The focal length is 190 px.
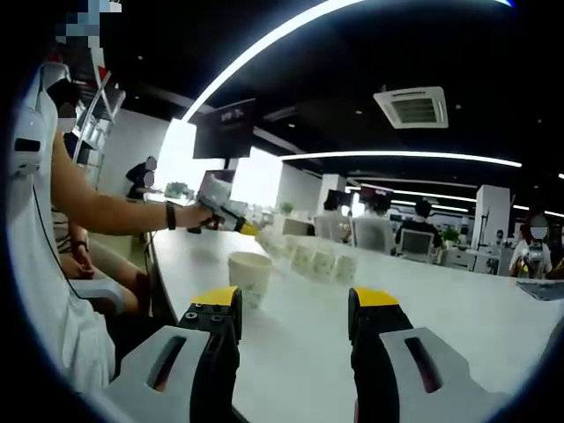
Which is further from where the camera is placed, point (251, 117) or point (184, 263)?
point (251, 117)

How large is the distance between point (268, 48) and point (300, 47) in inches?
17.70

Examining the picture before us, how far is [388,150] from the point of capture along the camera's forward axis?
12.812 ft

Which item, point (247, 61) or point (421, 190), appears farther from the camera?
point (421, 190)

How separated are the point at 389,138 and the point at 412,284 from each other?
3752 millimetres

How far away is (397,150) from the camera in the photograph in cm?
374.3

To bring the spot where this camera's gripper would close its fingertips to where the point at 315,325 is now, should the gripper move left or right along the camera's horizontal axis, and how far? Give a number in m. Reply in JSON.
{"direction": "right", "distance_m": 0.028}

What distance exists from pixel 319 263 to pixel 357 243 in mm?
1346

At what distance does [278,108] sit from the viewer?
352.0 cm

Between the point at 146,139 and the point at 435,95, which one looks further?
the point at 146,139

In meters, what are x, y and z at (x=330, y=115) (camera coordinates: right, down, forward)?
(0.746, -1.760, 3.312)

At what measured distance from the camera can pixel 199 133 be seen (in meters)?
1.18

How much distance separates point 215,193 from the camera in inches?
17.42

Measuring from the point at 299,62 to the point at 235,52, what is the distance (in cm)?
95.0

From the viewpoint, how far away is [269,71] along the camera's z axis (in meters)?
2.41

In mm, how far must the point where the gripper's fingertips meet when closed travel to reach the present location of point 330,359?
161

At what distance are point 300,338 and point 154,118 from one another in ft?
18.25

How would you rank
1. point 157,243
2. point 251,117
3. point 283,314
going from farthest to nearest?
1. point 251,117
2. point 157,243
3. point 283,314

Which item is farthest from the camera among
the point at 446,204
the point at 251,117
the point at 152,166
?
the point at 446,204

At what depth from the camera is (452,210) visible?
4381mm

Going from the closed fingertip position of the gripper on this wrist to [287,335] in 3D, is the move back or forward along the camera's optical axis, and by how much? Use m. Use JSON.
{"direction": "forward", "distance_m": 0.102}

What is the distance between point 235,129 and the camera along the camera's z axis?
3.248 feet

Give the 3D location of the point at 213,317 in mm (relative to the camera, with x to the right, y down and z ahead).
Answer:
(-39, 56, 75)

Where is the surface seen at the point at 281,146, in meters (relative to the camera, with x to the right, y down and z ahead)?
(-0.333, -1.752, 5.436)

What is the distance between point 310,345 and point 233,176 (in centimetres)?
101.4

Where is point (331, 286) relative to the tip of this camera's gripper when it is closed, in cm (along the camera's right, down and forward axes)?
(9.2, 16.1, 32.7)

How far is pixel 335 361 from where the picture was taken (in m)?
0.17
